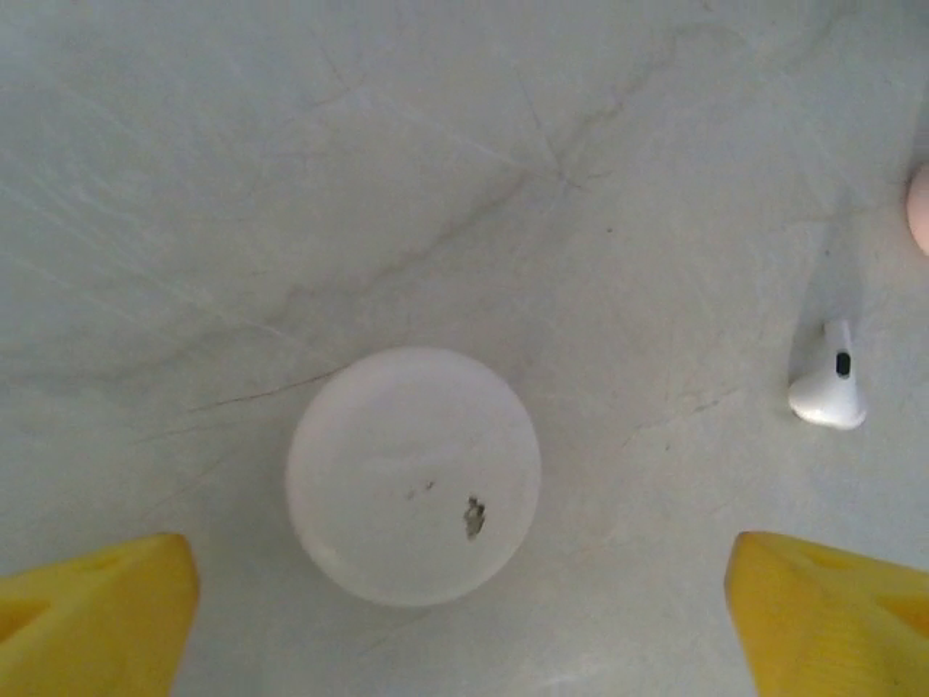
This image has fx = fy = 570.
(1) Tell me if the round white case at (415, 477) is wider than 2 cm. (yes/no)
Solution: Yes.
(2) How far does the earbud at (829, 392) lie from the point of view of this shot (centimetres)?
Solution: 14.8 cm.
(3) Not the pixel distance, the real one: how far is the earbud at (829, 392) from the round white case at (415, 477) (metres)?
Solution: 0.115 m.
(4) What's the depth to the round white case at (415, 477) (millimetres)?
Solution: 104 mm.
